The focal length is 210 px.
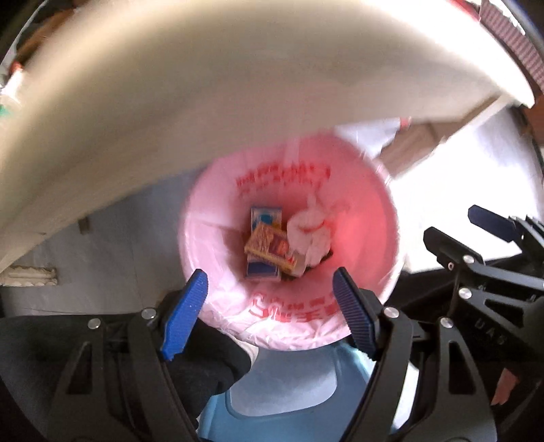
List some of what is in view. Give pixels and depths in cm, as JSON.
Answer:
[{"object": "blue-and-white carton", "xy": [266, 215], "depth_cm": 41.5}, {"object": "orange-and-red snack packet", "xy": [270, 246], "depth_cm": 35.5}, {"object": "round plastic bin liner", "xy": [217, 217], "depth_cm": 28.3}]

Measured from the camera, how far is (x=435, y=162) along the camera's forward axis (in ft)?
1.714

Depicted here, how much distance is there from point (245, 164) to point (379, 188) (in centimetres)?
17.3

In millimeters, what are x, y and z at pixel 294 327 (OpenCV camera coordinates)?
(26, 127, 221)

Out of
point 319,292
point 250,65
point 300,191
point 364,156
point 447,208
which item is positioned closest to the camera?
point 250,65

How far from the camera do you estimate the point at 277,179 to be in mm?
343

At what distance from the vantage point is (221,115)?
0.254 feet

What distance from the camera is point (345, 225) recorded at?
33.2 centimetres

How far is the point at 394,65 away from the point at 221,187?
0.779 ft

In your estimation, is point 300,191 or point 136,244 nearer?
point 300,191

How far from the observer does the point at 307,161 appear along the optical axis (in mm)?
291

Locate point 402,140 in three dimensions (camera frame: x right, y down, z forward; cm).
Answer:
(23.1, -13.9, 30.1)

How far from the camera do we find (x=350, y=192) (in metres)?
0.289

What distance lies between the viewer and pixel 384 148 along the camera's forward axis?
367 millimetres

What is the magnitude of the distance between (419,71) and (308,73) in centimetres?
6.2

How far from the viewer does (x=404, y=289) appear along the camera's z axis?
27.8 centimetres

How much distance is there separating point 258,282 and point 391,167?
1.116 ft

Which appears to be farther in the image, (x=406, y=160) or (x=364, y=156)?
(x=406, y=160)
